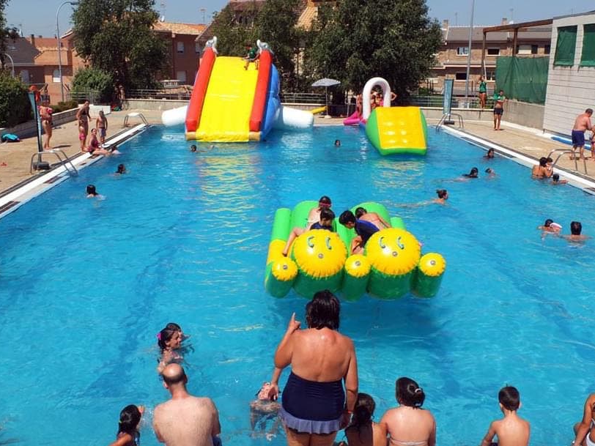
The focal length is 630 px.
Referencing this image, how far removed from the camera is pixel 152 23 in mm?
32366

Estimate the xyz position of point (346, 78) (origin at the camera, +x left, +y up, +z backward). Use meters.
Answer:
(-2.16, 6.42, -27.91)

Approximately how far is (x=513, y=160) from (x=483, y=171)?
60.9 inches

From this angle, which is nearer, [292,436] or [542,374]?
[292,436]

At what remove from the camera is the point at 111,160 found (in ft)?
54.8

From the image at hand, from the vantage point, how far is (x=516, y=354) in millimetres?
6545

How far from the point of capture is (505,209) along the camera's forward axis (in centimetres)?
1202

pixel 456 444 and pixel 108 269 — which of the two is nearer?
pixel 456 444

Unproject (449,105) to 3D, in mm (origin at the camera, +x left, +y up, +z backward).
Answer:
(-6065, 4681, -25177)

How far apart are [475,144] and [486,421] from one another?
15376 mm

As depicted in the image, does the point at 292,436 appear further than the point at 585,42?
No

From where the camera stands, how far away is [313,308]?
3.66 metres

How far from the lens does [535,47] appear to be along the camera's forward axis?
56.4m

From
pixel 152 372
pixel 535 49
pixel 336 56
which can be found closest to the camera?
pixel 152 372

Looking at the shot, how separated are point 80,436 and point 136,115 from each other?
21.2 metres

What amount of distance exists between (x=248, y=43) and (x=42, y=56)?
32.7 metres

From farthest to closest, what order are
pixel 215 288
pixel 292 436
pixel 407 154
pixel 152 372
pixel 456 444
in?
pixel 407 154
pixel 215 288
pixel 152 372
pixel 456 444
pixel 292 436

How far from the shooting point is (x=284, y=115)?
71.3 feet

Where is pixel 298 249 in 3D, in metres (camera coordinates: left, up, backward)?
(-0.01, -0.27, -6.33)

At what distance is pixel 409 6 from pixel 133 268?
73.8ft

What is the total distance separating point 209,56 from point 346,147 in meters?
6.44

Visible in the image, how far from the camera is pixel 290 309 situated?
7395 mm

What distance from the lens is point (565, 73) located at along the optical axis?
2037 centimetres
